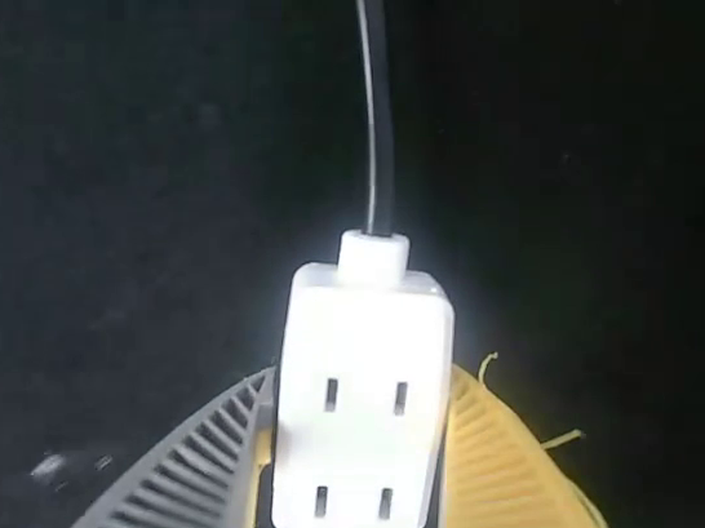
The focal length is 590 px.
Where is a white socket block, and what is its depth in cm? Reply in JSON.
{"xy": [367, 345], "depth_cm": 10.5}
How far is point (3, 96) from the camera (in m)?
0.121
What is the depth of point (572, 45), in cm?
12.0
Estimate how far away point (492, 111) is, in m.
0.124
